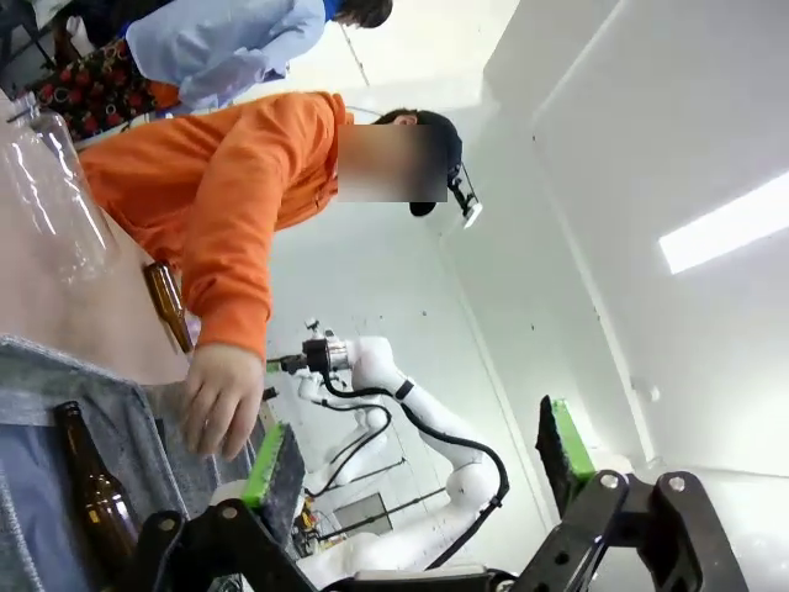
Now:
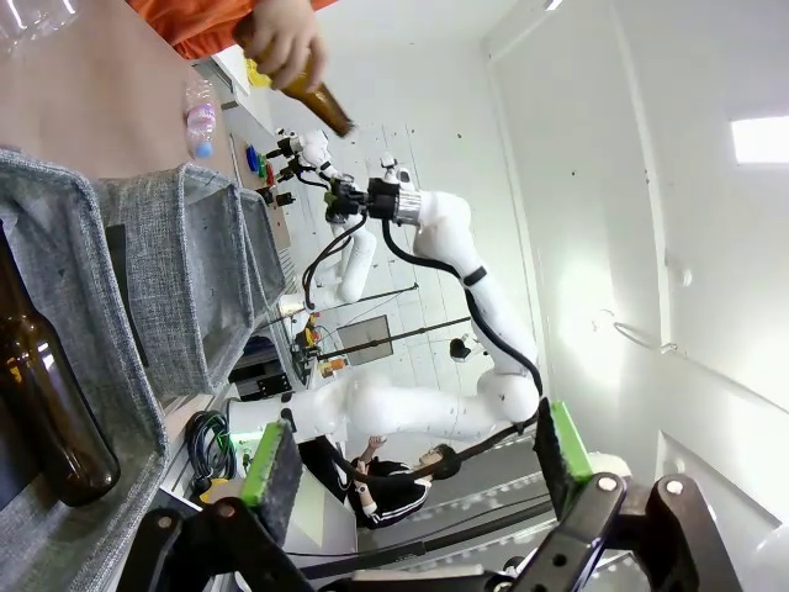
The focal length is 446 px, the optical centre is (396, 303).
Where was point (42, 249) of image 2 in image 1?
[108, 433]
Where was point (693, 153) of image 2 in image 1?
[633, 279]
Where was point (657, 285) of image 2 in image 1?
[630, 409]
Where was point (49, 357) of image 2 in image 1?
[121, 504]
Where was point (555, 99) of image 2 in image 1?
[504, 262]
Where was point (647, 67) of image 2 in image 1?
[577, 212]
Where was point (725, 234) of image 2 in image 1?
[678, 343]
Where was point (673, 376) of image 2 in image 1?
hidden
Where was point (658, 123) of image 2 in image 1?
[597, 261]
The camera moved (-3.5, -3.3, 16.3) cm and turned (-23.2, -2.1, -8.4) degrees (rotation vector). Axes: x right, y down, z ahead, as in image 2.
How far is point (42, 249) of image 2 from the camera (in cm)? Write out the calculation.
Same point in image 1: (108, 433)
Lens distortion: too large to triangulate
Depth by eye ≈ 25.2 cm
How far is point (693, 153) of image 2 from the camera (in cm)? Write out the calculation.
Same point in image 1: (633, 279)
Lens distortion: too large to triangulate
Depth by eye ≈ 161.5 cm
